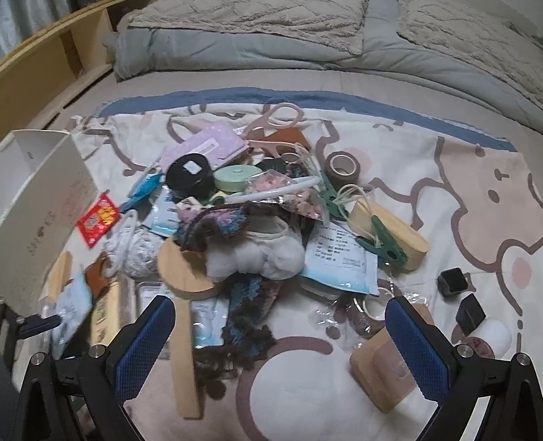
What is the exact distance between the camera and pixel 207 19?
0.489 m

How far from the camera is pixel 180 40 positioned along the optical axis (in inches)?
20.08

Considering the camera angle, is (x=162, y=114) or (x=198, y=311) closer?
(x=198, y=311)

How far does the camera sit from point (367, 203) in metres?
0.223

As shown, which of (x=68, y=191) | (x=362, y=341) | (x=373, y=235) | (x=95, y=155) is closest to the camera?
(x=362, y=341)

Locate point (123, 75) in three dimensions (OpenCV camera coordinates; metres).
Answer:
(-0.452, -0.441, 0.562)

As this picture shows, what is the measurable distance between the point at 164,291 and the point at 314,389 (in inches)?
5.67

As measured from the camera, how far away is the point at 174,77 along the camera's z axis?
0.551 metres

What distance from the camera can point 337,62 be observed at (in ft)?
1.647

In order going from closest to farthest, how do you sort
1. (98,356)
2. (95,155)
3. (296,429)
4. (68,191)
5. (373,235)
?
(98,356) < (296,429) < (373,235) < (68,191) < (95,155)

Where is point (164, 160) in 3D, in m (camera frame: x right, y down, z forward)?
(-0.123, -0.070, 0.262)

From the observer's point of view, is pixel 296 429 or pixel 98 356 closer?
pixel 98 356

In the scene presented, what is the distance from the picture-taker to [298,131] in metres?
0.306

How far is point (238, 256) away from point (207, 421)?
0.452 ft

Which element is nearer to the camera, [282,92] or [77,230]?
[77,230]

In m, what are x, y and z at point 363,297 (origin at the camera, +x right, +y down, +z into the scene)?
(0.072, 0.060, 0.178)

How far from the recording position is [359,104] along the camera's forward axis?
35.4 cm

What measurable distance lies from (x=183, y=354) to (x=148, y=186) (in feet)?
0.652

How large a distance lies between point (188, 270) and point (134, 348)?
127mm

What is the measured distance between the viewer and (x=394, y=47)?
1.480 ft

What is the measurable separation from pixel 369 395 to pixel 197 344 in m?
0.139

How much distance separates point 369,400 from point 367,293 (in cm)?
8.9

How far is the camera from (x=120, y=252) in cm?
20.3
